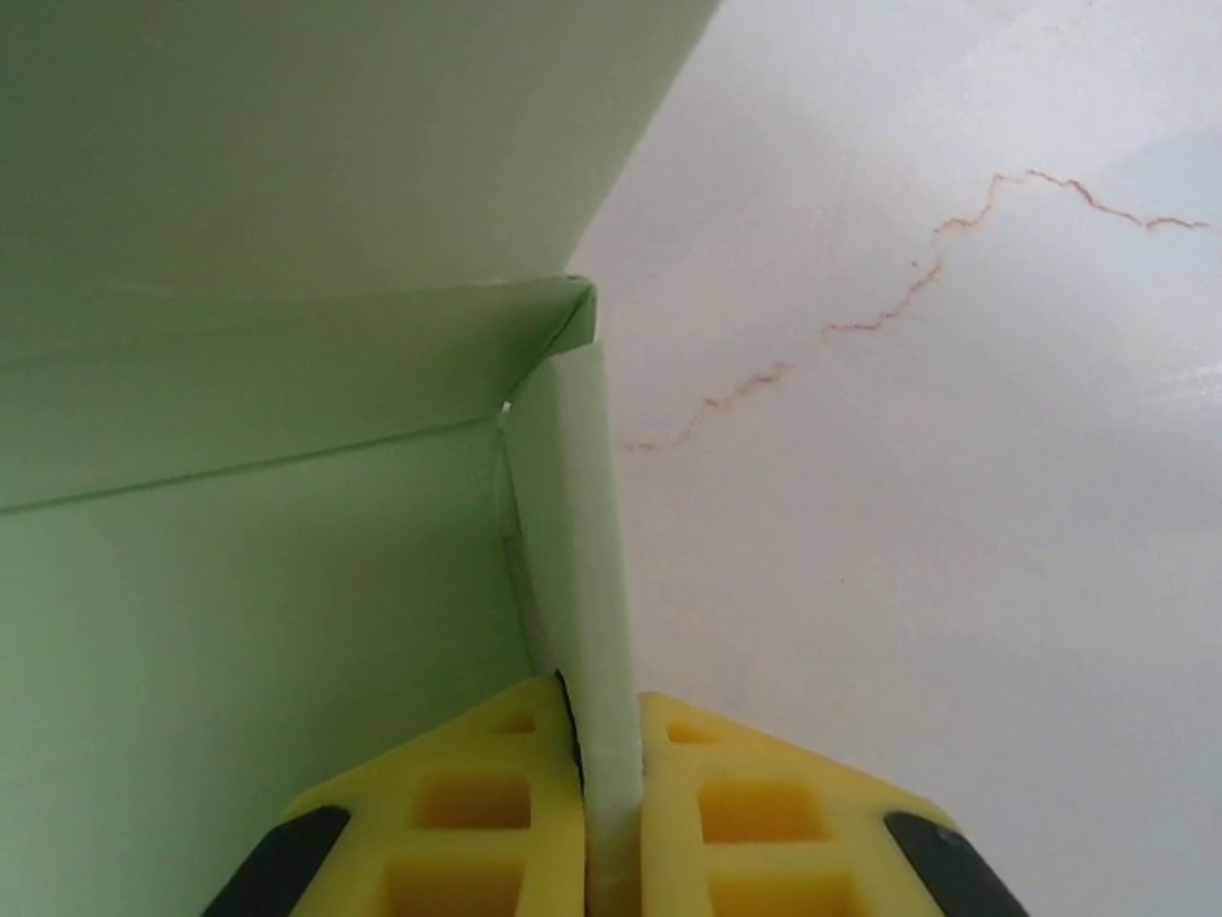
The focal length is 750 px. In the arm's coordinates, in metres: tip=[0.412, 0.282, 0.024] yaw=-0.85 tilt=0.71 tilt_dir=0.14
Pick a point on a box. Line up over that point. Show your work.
Box: at (308, 495)
Going straight down, the gripper lands at: (578, 706)
Error right in the image ≈ -0.037 m
Error up in the image ≈ 0.028 m
Image right, in the arm's axes = (cos(yaw), sin(yaw)) = (cos(-0.85), sin(-0.85)) = (0.660, -0.751)
Image up, in the arm's axes = (-sin(yaw), cos(yaw)) = (0.751, 0.660)
Move = error right × image right + error up × image up = -0.037 × (0.660, -0.751) + 0.028 × (0.751, 0.660) = (-0.003, 0.046) m
Target = tip + move = (0.412, 0.282) + (-0.003, 0.046) = (0.409, 0.328) m
Distance to move = √((-0.003)² + 0.046²) = 0.046 m
Lined up before moving (within 0.02 m)? 0.046 ≥ 0.02, so no
